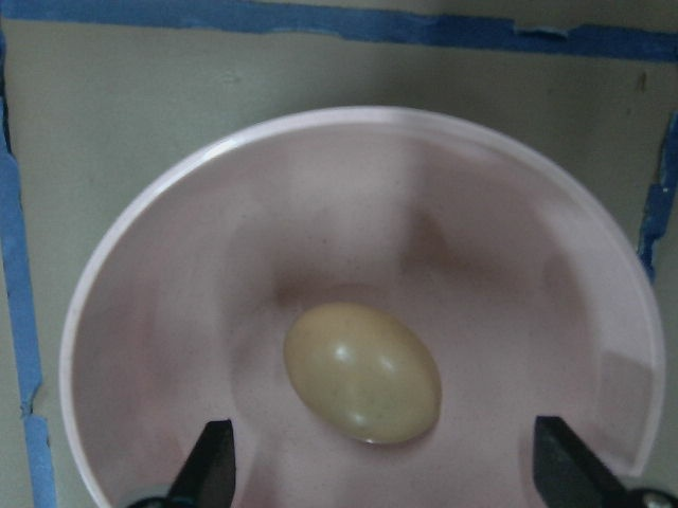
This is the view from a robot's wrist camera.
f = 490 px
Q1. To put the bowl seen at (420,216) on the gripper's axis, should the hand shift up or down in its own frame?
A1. up

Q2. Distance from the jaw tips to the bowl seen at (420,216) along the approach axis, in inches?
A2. 0.6

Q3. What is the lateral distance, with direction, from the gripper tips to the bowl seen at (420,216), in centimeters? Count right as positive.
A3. +1.4

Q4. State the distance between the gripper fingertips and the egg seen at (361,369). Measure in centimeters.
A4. 2.2

